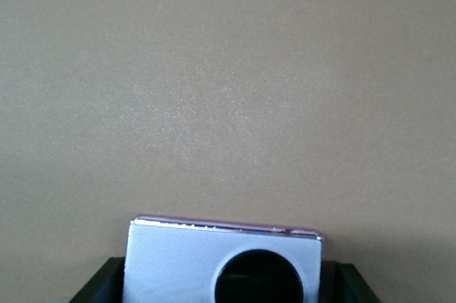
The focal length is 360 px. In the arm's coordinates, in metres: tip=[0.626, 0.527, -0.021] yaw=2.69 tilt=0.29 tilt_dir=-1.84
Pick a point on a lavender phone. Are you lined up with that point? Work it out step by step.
Lavender phone: at (224, 284)
Where the gripper would land: (234, 268)
Error right in the picture ≈ 0.001 m
Error up in the picture ≈ 0.003 m
Picture right, in the arm's axes = (cos(yaw), sin(yaw)) = (cos(2.69), sin(2.69)) = (-0.900, 0.436)
Picture up, in the arm's axes = (-sin(yaw), cos(yaw)) = (-0.436, -0.900)
Move = error right × picture right + error up × picture up = 0.001 × (-0.900, 0.436) + 0.003 × (-0.436, -0.900) = (-0.002, -0.002) m
New position = tip + move = (0.626, 0.527) + (-0.002, -0.002) = (0.624, 0.525) m
Length of the move = √((-0.002)² + (-0.002)²) = 0.003 m
Lined up (within 0.02 m)? 0.003 < 0.02, so yes
